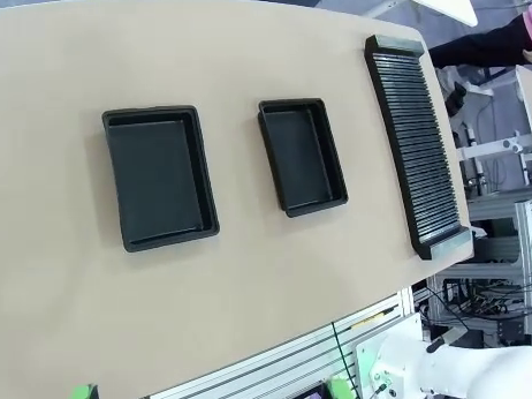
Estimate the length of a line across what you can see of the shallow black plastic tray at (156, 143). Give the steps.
True span ≈ 13.0 cm
Edges: (116, 182), (206, 166)
Span in pixels = sqrt((206 - 116)^2 + (182 - 166)^2) = 91 px
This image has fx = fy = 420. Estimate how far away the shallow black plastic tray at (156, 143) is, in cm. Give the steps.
Distance from the camera = focal length * true span / span in pixels = 420 * 13.0 / 91 = 60.0 cm
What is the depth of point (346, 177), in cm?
72.7
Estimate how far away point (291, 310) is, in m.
0.674
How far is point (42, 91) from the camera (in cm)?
50.4
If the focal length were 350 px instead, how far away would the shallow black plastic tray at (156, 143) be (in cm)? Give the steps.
Distance from the camera = focal length * true span / span in pixels = 350 * 13.0 / 91 = 50.0 cm
